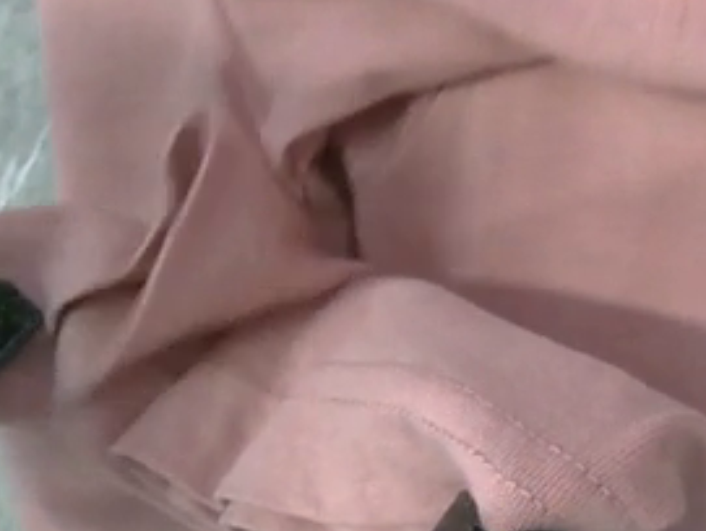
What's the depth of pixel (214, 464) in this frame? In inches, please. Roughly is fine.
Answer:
8 inches
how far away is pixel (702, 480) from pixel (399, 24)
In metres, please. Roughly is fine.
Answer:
0.12 metres
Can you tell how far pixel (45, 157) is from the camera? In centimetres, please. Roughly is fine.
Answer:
33 centimetres
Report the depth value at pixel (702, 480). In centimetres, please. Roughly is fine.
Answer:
15 centimetres
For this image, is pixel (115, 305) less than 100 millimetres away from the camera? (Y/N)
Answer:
N
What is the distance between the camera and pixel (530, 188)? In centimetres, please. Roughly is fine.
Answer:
22 centimetres
